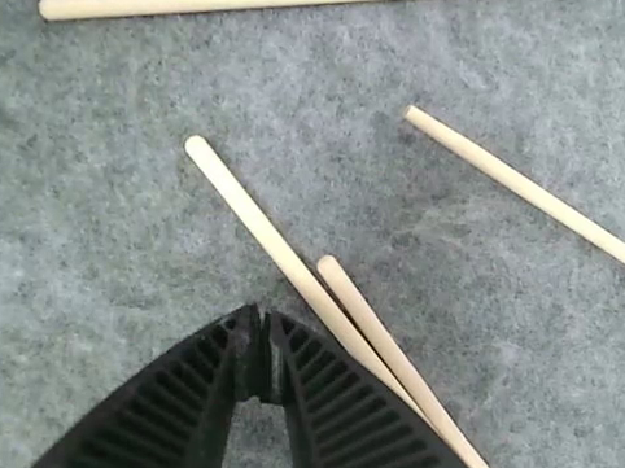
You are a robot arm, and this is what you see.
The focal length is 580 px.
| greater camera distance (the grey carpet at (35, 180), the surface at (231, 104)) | The surface at (231, 104). |
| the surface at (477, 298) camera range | 17.6 cm. |
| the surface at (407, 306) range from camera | 16.7 cm. |
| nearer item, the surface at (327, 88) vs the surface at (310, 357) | The surface at (310, 357). |
